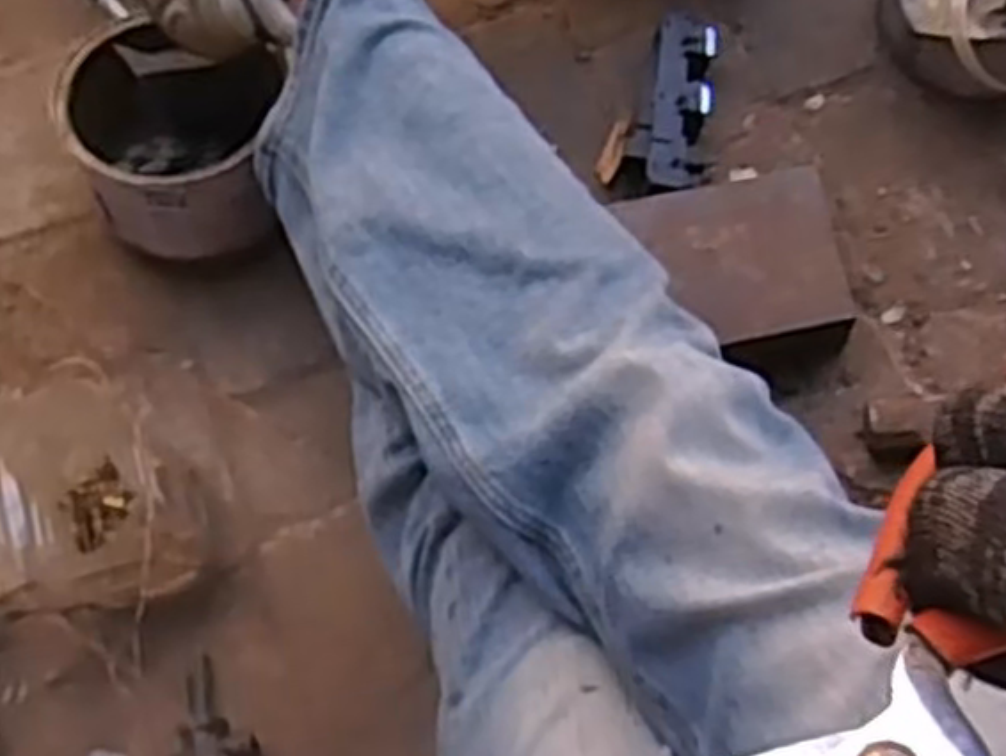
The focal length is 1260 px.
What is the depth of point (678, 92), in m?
0.888
